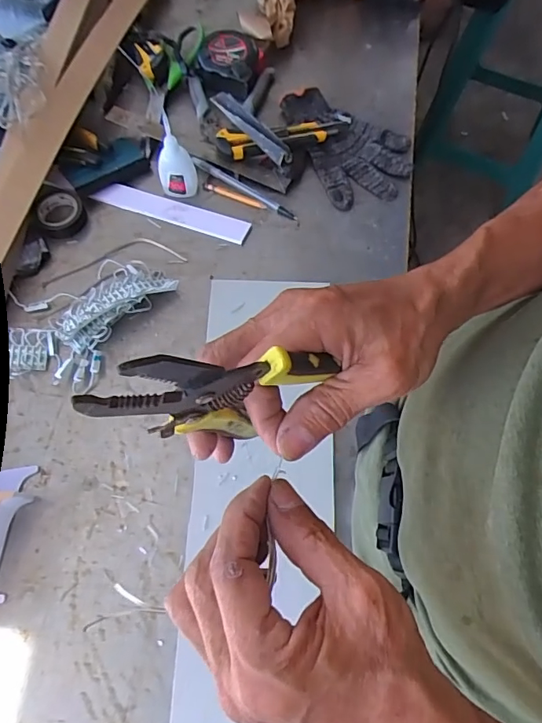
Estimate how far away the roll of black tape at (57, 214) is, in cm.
59.5
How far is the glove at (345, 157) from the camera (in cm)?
64.3
